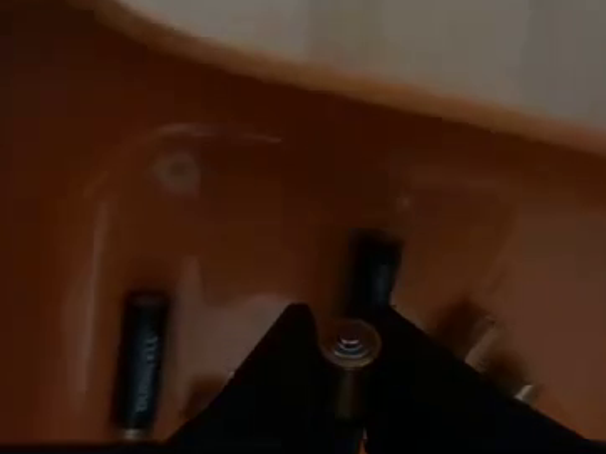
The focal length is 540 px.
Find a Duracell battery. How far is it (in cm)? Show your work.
Position in the image: (144, 309)
Edges: (117, 363), (161, 368)
Size in pixels = √((161 − 117)² + (368 − 363)²) = 44 px
Real size ≈ 1.0 cm
Distance from the camera = focal length × real size ÷ size in pixels = 540 × 1.0 ÷ 44 = 12.3 cm
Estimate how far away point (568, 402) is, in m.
0.142
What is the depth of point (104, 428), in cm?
13.3
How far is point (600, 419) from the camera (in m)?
0.143
